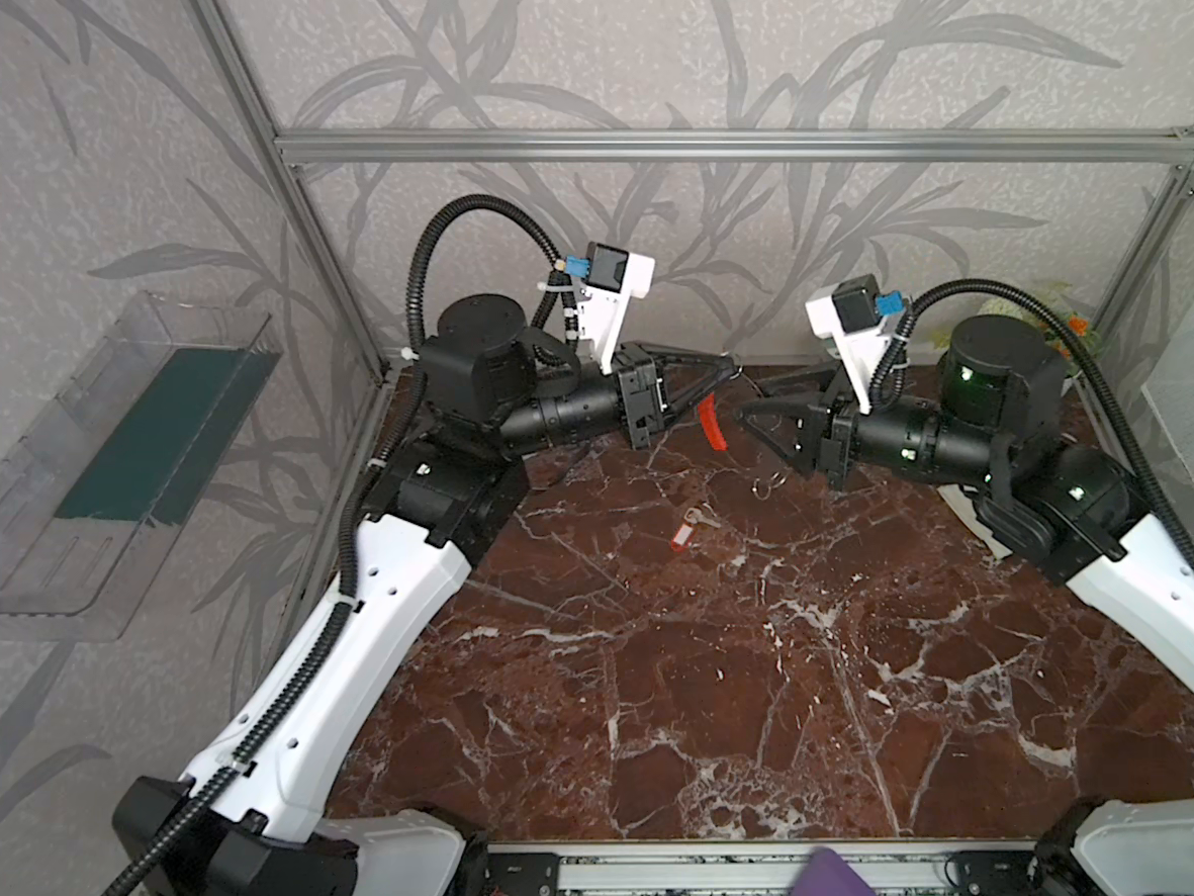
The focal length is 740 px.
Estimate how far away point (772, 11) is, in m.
0.87
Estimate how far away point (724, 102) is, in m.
0.95
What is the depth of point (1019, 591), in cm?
97.6
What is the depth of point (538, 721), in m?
0.86
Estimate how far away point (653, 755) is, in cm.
84.4
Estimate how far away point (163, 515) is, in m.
0.61
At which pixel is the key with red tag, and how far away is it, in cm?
(693, 518), 105.0 cm
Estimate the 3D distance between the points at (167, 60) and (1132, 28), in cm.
109.6
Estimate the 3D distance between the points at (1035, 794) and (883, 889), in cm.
20.2
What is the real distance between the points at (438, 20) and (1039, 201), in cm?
83.3
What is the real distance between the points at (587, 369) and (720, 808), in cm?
53.2
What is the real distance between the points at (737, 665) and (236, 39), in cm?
94.6
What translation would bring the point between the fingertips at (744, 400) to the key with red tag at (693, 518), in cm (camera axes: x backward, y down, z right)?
-44.2, 14.9, -4.6
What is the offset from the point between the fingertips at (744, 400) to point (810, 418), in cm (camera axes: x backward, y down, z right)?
6.4, 1.5, 4.4
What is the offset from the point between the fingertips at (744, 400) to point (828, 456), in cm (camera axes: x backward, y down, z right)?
7.0, 4.3, 5.6
